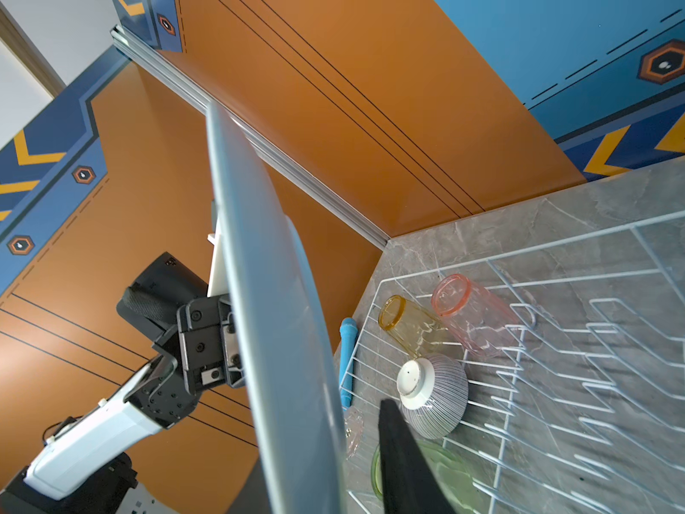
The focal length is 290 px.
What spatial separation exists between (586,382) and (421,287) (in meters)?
0.37

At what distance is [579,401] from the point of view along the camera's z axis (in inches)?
12.15

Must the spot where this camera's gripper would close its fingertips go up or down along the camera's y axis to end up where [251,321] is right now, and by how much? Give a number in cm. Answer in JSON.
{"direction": "up", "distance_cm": 3.5}

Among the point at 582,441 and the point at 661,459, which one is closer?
the point at 661,459

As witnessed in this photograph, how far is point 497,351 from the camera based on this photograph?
0.39m

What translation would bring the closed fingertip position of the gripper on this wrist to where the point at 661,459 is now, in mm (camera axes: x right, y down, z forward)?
(265, 109, 145)

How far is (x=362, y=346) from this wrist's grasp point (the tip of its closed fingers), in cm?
67.2

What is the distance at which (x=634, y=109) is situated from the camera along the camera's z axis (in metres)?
0.35

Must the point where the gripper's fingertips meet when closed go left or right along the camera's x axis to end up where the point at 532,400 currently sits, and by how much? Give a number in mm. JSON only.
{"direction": "right", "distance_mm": 228}

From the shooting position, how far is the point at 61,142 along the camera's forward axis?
2.304ft

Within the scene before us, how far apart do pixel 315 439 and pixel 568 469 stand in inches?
14.11

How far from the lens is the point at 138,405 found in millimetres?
305

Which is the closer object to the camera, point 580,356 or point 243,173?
point 243,173

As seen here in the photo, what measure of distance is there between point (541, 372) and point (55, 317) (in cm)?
96.4

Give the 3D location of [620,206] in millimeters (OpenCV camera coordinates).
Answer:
(372, -64, 380)

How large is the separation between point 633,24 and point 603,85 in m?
0.07

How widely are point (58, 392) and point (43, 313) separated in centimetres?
17.3

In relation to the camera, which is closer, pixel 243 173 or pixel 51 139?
pixel 243 173

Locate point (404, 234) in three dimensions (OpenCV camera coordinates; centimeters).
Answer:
(20.1, -7.0, 93.5)

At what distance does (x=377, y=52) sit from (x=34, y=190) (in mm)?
826

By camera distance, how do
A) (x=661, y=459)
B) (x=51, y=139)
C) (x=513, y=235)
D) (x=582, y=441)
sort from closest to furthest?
1. (x=661, y=459)
2. (x=582, y=441)
3. (x=513, y=235)
4. (x=51, y=139)

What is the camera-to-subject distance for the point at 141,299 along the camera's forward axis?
10.62 inches

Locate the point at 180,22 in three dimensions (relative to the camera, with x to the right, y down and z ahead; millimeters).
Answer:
(-365, -495, 637)

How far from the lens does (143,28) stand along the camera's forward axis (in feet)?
2.37

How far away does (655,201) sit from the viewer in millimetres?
346

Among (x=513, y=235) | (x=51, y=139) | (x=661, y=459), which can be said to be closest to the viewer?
(x=661, y=459)

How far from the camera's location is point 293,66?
58.1cm
